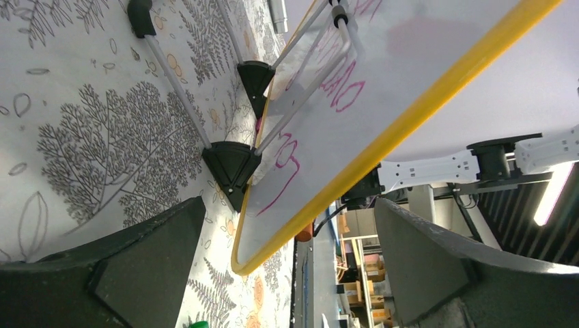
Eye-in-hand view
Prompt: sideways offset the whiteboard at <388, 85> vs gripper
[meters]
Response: Right by 0.042 m.

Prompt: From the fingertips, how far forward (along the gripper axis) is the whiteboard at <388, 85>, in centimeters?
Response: Roughly 2.0 cm.

